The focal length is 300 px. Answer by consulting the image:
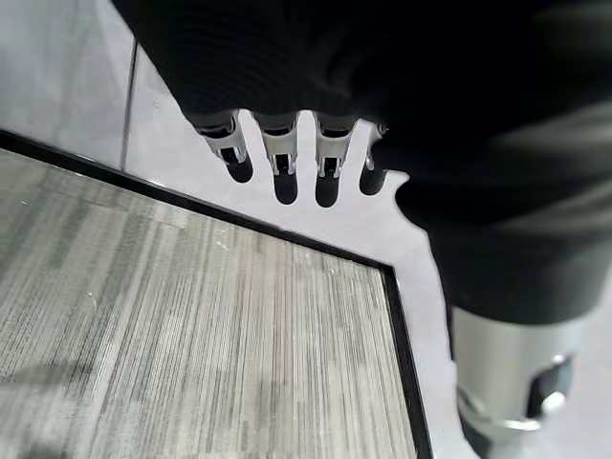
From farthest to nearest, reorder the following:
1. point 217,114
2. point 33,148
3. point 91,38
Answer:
point 33,148 > point 91,38 > point 217,114

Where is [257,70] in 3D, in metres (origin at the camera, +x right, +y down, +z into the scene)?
(-0.012, -0.038, 0.066)

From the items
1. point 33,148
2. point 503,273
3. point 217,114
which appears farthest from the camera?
point 33,148

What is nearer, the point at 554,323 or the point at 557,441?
the point at 554,323

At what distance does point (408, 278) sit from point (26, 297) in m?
0.908

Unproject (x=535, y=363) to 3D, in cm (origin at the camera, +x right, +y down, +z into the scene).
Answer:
(5.3, 2.8, 7.2)

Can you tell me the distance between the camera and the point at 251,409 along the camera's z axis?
615 mm

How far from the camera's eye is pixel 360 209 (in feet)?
2.607

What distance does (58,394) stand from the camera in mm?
477

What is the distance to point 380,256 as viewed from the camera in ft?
3.229

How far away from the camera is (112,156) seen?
627 mm

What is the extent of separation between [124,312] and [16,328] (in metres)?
0.151

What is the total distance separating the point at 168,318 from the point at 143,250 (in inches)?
6.33

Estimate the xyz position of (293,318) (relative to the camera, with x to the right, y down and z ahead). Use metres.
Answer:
(-0.049, 0.185, 0.767)

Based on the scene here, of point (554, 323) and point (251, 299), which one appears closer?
point (554, 323)

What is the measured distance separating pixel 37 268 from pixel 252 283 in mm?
406

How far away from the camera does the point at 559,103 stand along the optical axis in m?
0.045

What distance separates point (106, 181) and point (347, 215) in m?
0.573

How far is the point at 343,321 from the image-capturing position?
852mm

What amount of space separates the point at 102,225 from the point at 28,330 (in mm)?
230

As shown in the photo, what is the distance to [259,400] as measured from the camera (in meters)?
0.631

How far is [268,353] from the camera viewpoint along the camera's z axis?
0.688m

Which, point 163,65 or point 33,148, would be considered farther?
point 33,148
